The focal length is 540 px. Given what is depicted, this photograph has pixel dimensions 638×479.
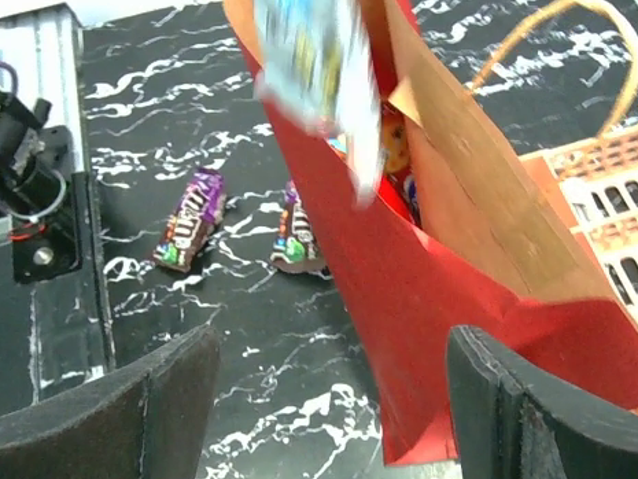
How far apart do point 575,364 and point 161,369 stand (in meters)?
0.250

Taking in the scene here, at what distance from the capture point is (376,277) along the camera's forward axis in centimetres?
31.5

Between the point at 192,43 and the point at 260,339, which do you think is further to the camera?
the point at 192,43

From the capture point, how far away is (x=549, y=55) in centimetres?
64.8

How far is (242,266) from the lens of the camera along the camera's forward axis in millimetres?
566

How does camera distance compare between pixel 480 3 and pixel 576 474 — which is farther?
pixel 480 3

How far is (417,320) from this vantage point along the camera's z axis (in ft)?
1.005

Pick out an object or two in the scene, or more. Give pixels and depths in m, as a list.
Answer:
- bag (472, 297): 0.269 m
- pouch (314, 36): 0.139 m

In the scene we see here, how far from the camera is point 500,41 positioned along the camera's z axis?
0.667 meters

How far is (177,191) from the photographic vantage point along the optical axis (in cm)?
62.0

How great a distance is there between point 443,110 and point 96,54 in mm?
571

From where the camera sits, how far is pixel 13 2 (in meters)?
0.761

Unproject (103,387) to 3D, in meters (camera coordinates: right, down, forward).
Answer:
(-0.038, 0.026, 0.097)

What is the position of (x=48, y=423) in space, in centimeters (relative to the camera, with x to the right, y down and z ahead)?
(-3.9, 2.7, 7.9)

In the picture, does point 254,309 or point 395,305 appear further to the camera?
point 254,309

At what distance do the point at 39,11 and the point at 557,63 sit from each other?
689mm

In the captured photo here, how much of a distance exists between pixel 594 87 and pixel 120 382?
0.665 m

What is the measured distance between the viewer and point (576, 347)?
0.917ft
